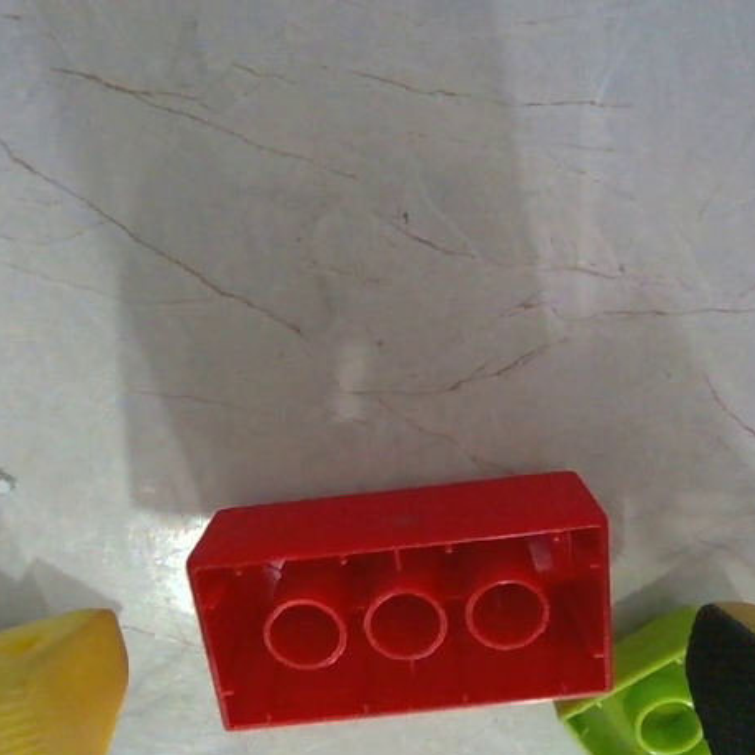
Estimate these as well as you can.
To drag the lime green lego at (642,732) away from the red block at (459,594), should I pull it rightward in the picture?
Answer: yes
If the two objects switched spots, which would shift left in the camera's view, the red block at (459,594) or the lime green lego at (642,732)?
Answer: the lime green lego
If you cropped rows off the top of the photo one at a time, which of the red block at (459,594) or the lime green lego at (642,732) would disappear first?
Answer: the red block
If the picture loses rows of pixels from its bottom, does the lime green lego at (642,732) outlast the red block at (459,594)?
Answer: no
